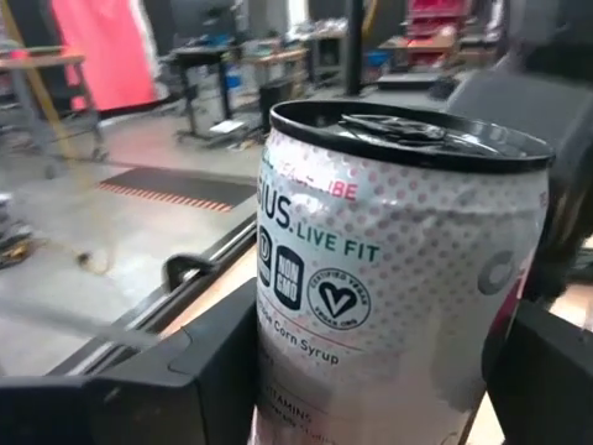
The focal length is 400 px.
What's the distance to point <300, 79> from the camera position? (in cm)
488.3 centimetres
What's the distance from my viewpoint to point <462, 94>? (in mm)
127 millimetres
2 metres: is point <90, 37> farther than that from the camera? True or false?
true
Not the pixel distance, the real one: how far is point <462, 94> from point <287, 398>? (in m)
0.107 metres
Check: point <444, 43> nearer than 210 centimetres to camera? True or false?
false
